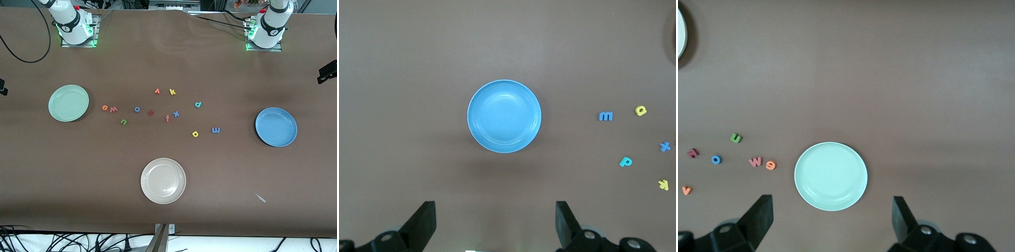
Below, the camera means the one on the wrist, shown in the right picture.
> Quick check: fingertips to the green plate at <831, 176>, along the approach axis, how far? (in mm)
393mm
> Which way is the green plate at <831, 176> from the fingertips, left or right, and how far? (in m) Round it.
left: 0.03m
